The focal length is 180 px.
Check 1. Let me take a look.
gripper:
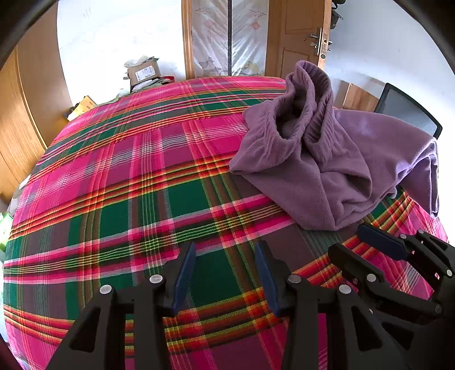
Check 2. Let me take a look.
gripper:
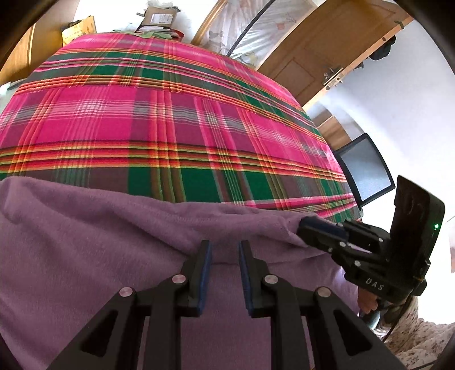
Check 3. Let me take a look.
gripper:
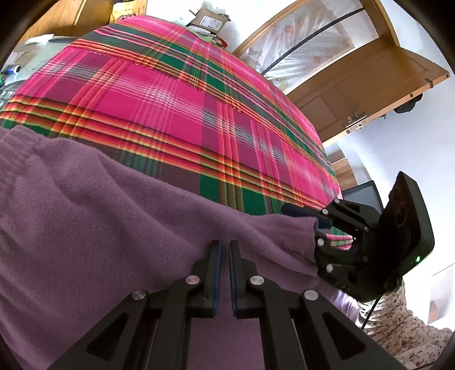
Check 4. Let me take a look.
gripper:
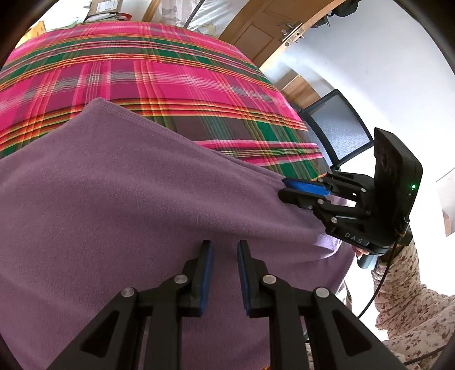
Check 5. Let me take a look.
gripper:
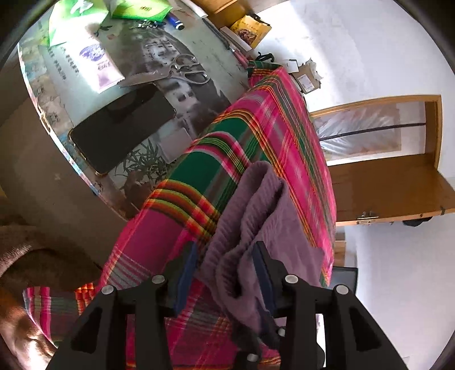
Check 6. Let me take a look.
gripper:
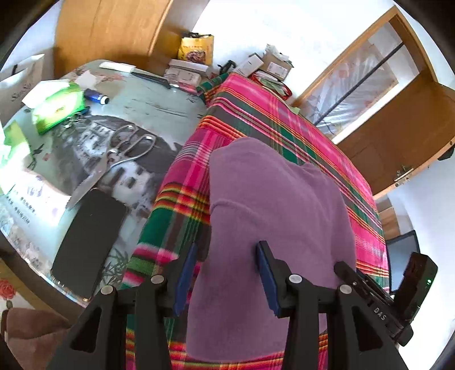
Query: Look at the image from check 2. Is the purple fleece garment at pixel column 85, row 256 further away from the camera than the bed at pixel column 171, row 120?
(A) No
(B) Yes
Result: A
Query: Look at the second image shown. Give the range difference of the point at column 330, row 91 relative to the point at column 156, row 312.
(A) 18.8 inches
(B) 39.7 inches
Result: B
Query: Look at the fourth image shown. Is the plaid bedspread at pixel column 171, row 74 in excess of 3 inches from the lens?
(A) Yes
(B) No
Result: A
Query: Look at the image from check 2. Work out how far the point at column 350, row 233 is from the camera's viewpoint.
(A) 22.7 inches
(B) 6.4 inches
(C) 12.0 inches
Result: B
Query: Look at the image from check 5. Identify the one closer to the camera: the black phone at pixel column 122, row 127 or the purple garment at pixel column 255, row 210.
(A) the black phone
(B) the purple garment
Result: B
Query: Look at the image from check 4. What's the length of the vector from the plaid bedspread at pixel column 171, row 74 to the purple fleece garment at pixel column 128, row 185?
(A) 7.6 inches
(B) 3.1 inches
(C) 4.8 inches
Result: A
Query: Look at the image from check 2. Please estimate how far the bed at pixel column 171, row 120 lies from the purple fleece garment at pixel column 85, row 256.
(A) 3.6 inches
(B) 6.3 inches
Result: B
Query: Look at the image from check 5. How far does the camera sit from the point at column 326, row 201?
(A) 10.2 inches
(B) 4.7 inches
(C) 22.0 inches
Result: C
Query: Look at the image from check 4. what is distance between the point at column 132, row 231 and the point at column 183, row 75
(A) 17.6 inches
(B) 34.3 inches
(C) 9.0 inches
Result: C
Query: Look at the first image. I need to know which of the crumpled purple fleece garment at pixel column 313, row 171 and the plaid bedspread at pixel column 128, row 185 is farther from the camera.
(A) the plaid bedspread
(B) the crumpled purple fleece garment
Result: A
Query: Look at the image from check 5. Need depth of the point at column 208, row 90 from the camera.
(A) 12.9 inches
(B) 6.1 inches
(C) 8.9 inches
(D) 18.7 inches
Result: A
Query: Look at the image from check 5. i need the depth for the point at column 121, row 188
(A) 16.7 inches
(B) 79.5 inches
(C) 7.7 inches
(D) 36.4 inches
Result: C
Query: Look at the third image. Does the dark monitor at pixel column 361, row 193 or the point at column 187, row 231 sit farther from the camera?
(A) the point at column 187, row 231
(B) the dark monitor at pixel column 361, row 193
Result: B
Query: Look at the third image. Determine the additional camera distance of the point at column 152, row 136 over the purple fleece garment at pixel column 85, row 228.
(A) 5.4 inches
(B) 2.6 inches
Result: B
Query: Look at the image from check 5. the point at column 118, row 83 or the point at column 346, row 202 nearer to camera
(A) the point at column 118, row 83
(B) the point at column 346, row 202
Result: A
